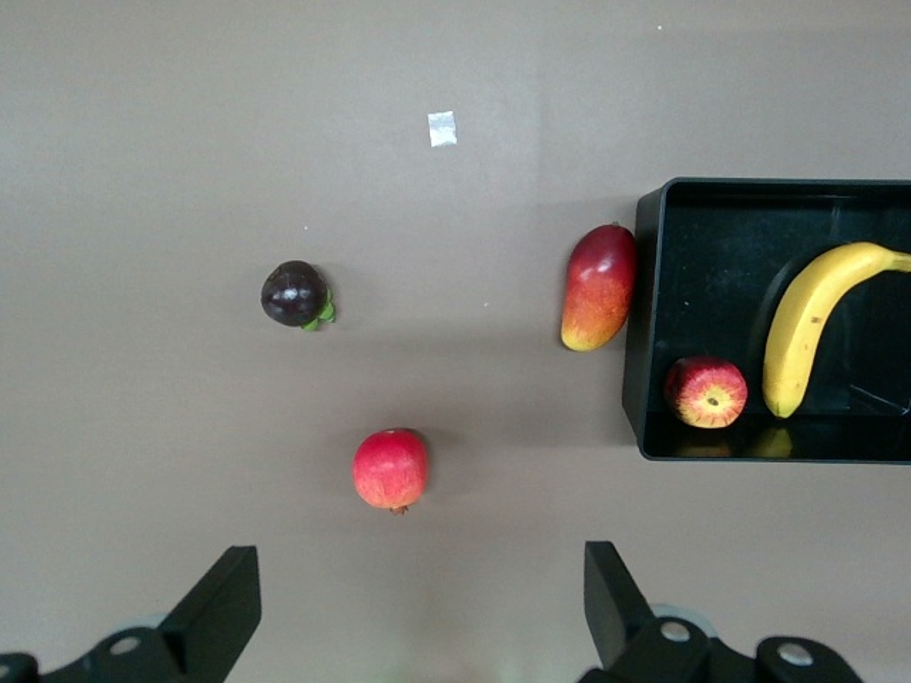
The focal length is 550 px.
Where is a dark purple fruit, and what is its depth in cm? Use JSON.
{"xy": [295, 298], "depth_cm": 50.2}
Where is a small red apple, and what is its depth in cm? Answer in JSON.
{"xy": [703, 384], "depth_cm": 51.1}
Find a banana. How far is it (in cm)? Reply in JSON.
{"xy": [840, 269], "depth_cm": 50.8}
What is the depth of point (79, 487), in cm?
62.0
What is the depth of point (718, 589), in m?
0.63
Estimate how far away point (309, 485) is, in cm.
61.1
